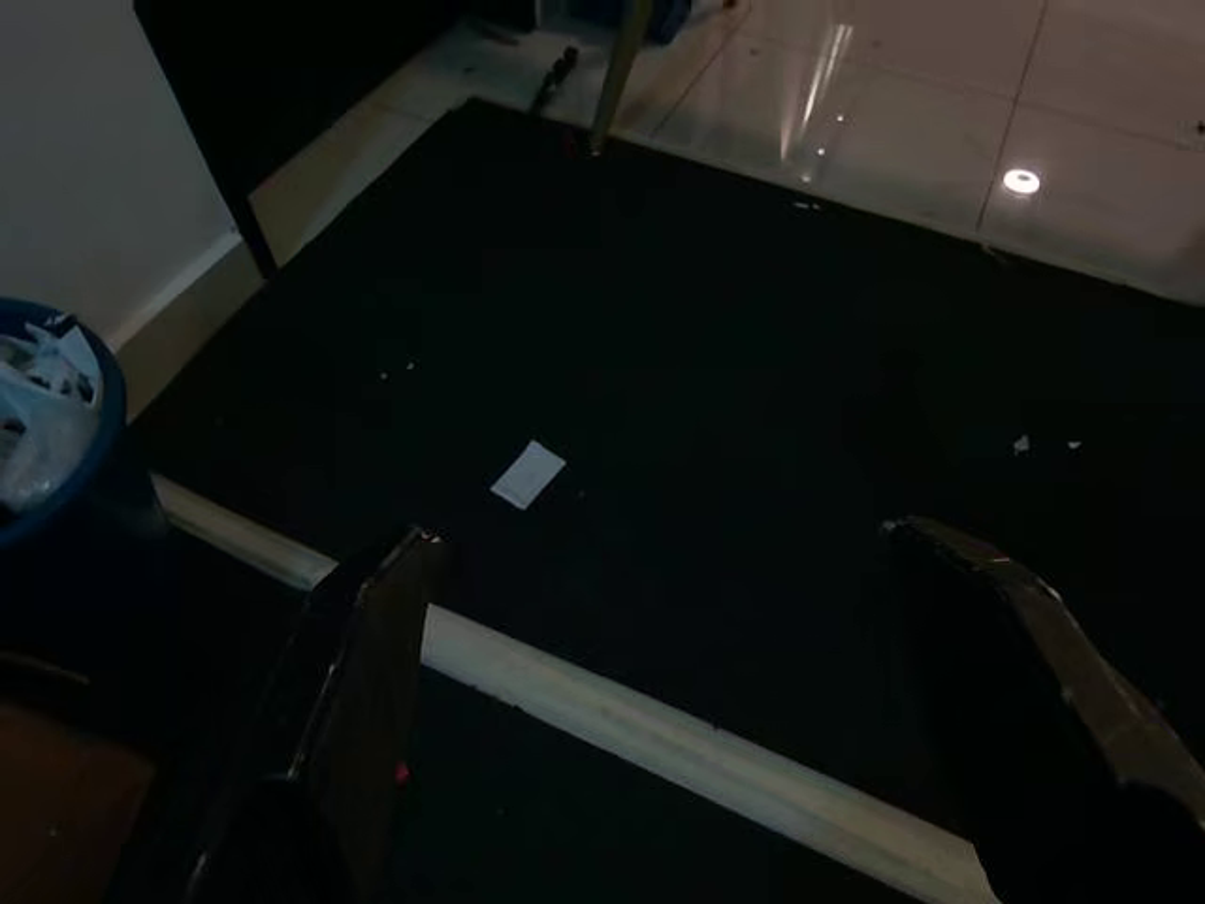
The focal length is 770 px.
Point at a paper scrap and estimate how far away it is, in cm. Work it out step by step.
Position in the image: (537, 466)
Opposite edges: (507, 499), (548, 452)
Apparent size = sqrt((548 - 507)^2 + (499 - 452)^2) = 62 px
Physical size: about 8.2 cm
Depth = focal length * physical size / apparent size = 770 * 8.2 / 62 = 101.8 cm
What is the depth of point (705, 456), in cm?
100.8
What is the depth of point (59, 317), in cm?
72.0
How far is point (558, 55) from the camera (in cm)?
153.1
